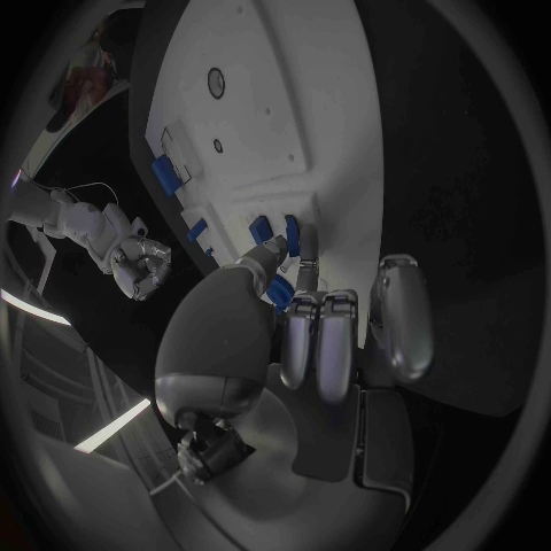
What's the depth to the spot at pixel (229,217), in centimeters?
21.3 cm
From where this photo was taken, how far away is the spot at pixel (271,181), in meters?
0.131 m
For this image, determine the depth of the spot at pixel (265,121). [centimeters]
8.7 cm
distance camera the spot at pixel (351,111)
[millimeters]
63 mm
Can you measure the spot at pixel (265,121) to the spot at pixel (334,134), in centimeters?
4.7 cm
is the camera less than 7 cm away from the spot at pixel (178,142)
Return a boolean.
false
